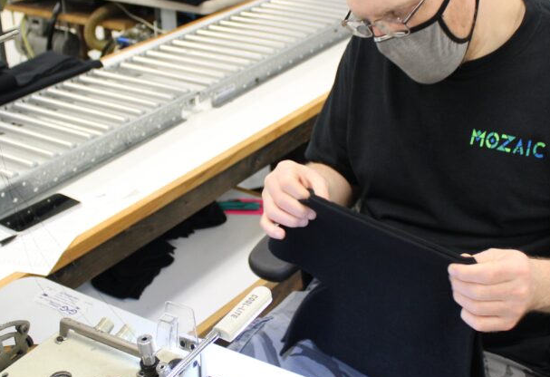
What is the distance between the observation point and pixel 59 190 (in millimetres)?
1592

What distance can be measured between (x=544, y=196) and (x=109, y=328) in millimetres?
735

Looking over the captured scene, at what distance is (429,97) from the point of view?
4.45 feet

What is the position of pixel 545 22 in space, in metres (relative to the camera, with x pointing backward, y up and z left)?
(-1.29, 0.27, -0.43)

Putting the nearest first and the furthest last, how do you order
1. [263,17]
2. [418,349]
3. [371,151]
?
[418,349]
[371,151]
[263,17]

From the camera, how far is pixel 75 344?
953 mm

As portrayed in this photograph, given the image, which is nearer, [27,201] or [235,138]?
[27,201]

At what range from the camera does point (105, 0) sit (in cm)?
324

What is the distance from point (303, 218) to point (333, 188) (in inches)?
11.9

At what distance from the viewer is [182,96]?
191cm

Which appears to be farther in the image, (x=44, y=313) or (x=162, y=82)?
(x=162, y=82)

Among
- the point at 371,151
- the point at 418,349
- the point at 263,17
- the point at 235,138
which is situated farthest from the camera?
the point at 263,17

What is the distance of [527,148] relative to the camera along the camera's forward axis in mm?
1284

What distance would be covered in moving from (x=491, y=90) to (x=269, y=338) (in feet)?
1.85

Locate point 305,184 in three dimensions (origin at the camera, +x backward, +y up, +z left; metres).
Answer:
(-1.28, 0.01, -0.05)

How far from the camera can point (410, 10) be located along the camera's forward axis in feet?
3.85

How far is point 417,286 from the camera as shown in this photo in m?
1.12

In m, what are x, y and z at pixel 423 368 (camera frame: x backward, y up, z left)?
(-1.19, -0.27, -0.22)

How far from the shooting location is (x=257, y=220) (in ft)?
6.78

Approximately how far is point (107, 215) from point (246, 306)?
0.62m

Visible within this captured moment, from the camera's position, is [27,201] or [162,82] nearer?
[27,201]

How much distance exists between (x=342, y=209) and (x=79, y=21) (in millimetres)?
2393

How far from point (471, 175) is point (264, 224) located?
1.21ft
